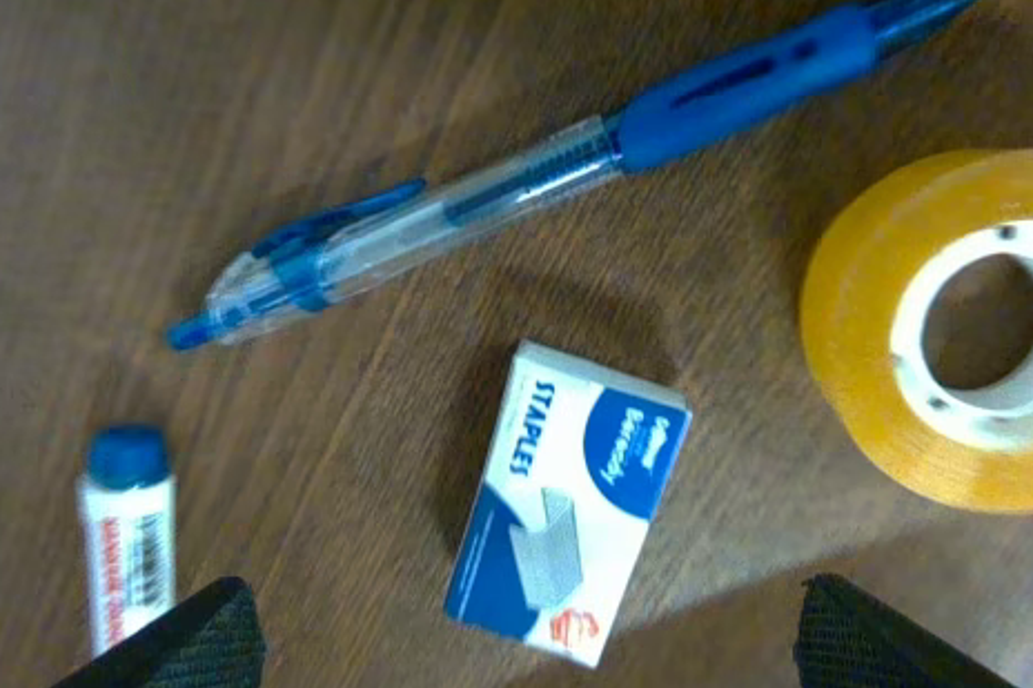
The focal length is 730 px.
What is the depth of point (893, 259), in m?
0.106
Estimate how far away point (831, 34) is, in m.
0.106
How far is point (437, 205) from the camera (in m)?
0.123
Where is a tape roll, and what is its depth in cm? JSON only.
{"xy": [1009, 446], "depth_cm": 11.1}
